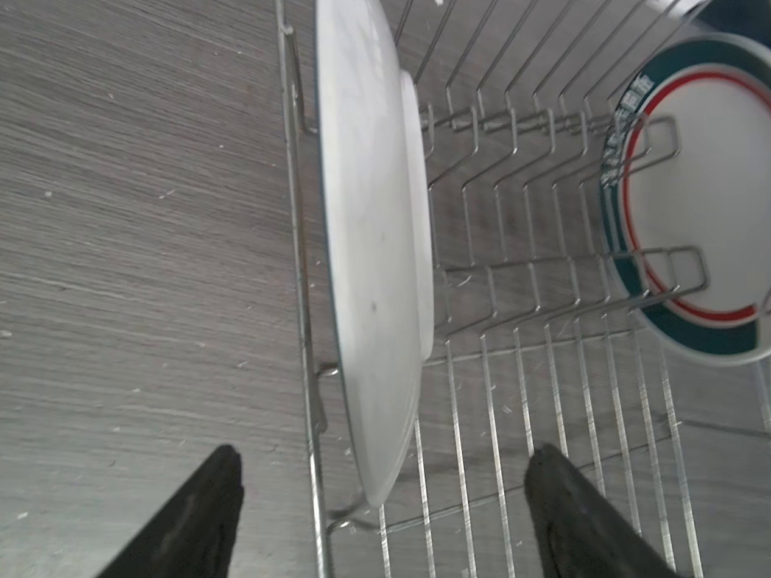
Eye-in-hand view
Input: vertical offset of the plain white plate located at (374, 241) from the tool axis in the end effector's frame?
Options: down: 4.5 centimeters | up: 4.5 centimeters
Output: up: 4.5 centimeters
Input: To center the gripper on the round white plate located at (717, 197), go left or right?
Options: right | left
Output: right
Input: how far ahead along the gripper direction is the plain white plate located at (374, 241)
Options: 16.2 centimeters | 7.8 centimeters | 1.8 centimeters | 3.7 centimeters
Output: 1.8 centimeters
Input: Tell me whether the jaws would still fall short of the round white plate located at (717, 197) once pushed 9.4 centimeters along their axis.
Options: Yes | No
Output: Yes
